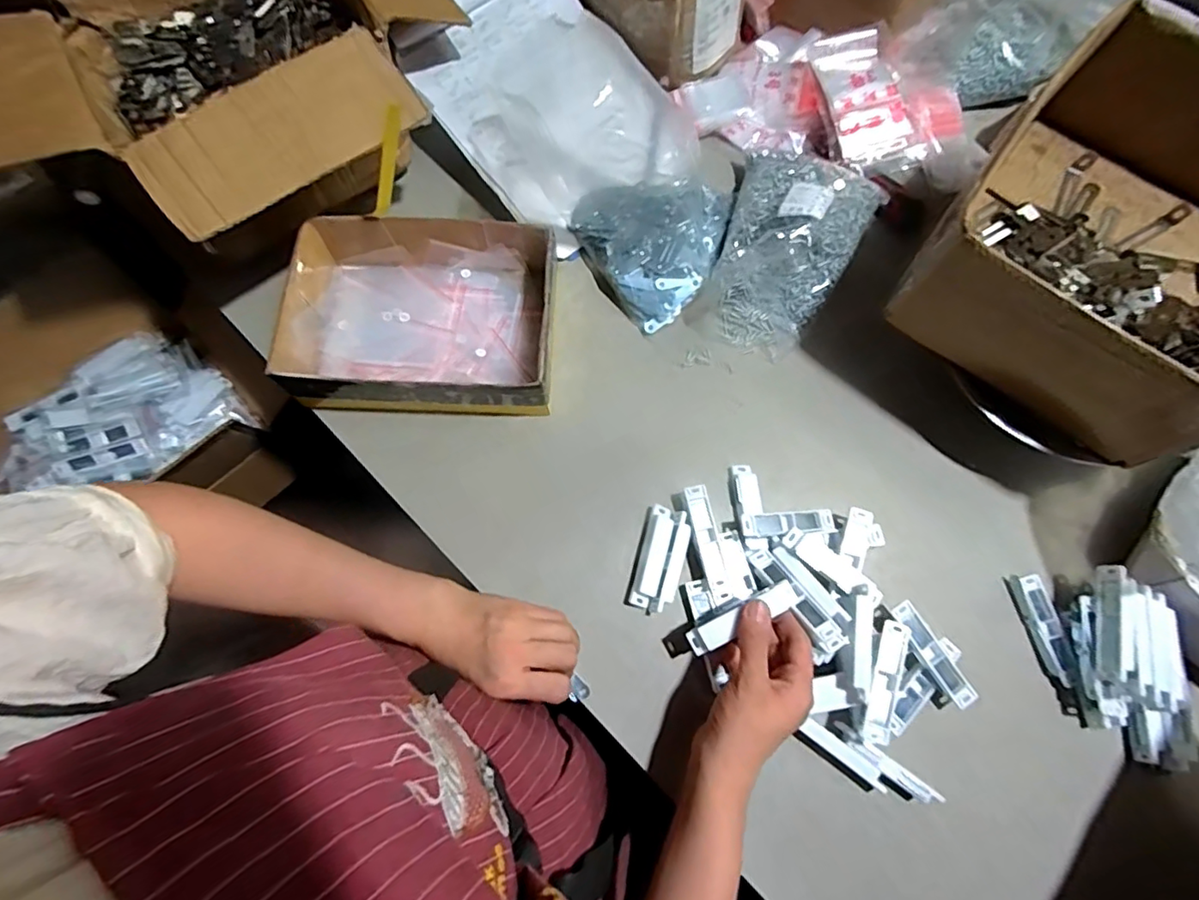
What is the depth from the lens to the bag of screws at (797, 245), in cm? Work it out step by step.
Edges: (795, 154), (711, 360)
Real span across the line of sight ≈ 23.3 cm
Apparent span = √((795 - 711)² + (360 - 154)²) = 222 px
Focal length ≈ 570 px
Depth = focal length × real span / apparent span = 570 × 23.3 / 222 = 59.8 cm
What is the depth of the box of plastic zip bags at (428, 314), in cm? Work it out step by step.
Edges: (276, 320), (551, 318)
Real span across the line of sight ≈ 28.1 cm
Apparent span = √((551 - 276)² + (320 - 318)²) = 275 px
Depth = focal length × real span / apparent span = 570 × 28.1 / 275 = 58.2 cm
